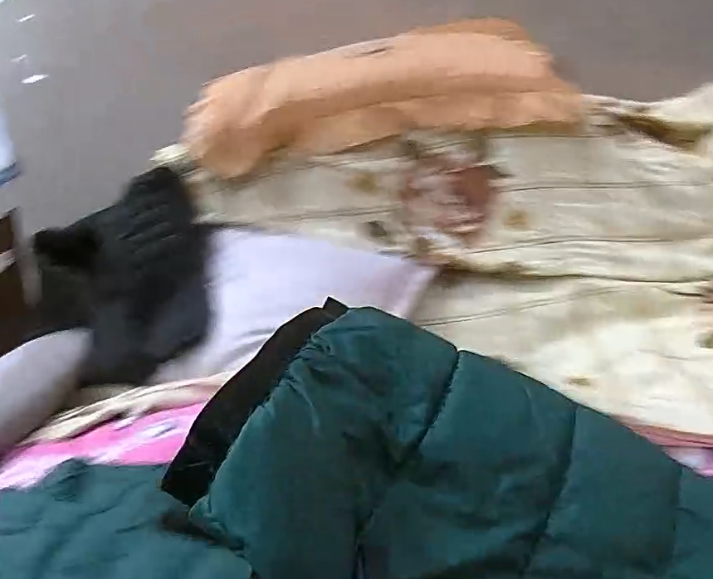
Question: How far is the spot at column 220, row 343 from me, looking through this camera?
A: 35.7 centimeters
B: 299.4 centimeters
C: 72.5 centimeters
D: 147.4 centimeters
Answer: C: 72.5 centimeters

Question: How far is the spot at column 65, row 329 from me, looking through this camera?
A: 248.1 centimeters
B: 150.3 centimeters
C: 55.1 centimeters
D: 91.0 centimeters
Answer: D: 91.0 centimeters

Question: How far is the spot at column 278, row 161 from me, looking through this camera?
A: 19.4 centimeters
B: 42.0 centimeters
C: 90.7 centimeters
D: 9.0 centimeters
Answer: C: 90.7 centimeters

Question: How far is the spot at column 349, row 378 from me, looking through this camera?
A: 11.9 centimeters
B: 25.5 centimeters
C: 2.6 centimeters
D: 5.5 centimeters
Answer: A: 11.9 centimeters

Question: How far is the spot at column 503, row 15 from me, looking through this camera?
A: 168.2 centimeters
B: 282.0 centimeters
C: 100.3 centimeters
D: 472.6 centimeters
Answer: C: 100.3 centimeters

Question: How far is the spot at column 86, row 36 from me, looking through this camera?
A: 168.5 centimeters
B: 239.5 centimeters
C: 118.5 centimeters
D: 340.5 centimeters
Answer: C: 118.5 centimeters

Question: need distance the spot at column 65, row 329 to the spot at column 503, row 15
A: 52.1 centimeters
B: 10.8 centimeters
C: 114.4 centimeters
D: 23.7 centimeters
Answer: C: 114.4 centimeters

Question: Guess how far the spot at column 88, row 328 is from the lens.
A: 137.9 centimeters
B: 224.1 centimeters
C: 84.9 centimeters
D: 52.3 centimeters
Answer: C: 84.9 centimeters

